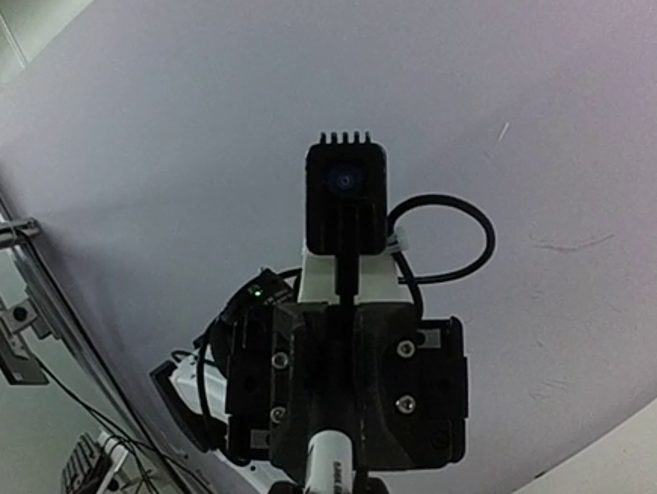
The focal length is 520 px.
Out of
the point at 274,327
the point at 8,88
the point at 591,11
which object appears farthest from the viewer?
the point at 8,88

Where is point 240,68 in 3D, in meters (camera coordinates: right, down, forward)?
(-0.118, -0.241, 0.670)

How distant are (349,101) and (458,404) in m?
0.520

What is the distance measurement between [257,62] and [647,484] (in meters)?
0.748

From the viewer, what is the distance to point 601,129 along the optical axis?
2.077 ft

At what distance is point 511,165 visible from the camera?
656 millimetres

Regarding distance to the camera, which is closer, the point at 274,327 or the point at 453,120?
the point at 274,327

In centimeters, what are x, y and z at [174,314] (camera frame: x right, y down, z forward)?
(-22.5, 10.0, 73.6)

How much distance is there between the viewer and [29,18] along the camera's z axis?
1010mm

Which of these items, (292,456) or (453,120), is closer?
(292,456)

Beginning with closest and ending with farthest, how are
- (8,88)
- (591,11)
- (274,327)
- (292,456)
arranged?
(292,456)
(274,327)
(591,11)
(8,88)

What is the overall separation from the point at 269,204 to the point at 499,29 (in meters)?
0.391

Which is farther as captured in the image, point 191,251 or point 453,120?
point 191,251

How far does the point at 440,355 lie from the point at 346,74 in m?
0.516

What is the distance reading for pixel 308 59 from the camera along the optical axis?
0.660 m

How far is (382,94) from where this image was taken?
658 mm

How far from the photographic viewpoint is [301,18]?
65.1 centimetres

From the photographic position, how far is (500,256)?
67.6 cm

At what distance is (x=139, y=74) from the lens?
0.686 metres

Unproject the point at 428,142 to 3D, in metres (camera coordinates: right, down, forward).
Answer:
(0.130, -0.136, 0.663)

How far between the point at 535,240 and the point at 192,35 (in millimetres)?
550

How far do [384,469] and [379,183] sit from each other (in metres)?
0.120

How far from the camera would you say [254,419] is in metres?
0.219
